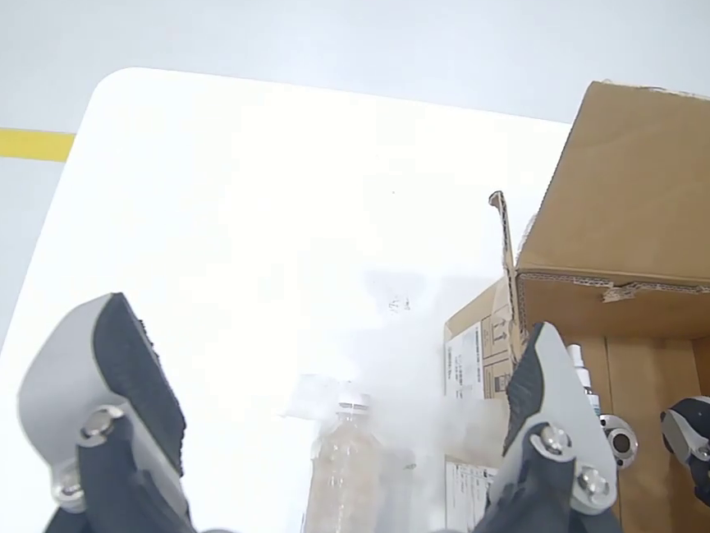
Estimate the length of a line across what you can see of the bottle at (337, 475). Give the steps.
Physical size: about 6.4 cm
Opposite edges: (313, 472), (381, 482)
Size in the image = sqrt((381 - 313)^2 + (482 - 472)^2) = 69 px
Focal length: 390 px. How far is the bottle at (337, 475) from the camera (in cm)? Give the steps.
Distance = focal length * physical size / size in the image = 390 * 6.4 / 69 = 36.2 cm
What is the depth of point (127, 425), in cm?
7.9
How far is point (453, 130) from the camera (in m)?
0.495
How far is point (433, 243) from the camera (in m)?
0.453
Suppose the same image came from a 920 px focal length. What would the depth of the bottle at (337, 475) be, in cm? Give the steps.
Distance = focal length * physical size / size in the image = 920 * 6.4 / 69 = 85.3 cm
